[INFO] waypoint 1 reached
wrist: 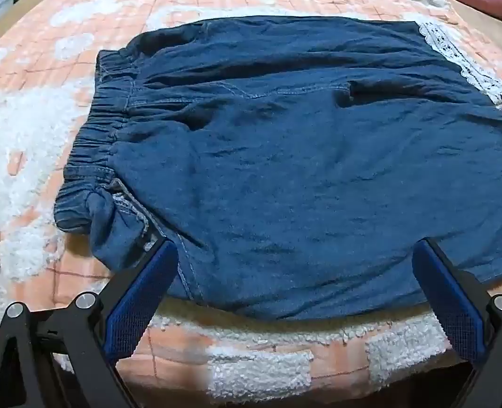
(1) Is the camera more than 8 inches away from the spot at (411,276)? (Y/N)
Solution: N.
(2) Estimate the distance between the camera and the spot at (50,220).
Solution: 7.0 inches.
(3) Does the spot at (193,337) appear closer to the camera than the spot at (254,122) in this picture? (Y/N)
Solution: Y.
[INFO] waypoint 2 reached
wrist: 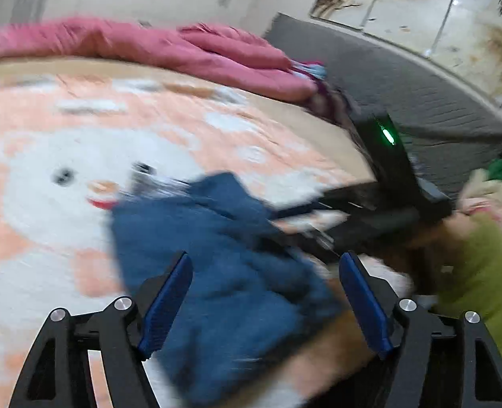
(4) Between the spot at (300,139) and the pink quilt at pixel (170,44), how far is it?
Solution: 29.1 inches.
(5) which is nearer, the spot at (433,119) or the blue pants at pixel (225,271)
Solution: The blue pants at pixel (225,271).
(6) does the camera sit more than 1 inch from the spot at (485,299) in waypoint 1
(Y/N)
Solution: Y.
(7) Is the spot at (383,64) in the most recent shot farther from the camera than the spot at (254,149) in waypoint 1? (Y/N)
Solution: Y.
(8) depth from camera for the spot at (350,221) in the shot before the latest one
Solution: 7.2 inches.
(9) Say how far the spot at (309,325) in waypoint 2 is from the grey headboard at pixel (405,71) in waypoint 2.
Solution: 62.6 inches.
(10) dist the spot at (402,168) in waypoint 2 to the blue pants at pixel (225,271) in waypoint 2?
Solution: 6.5 inches.
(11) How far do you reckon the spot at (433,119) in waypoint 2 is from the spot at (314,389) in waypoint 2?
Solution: 57.2 inches.
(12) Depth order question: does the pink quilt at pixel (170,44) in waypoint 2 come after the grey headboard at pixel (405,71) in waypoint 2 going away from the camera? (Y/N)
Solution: N.
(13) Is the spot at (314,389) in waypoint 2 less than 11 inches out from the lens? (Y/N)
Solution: Y.
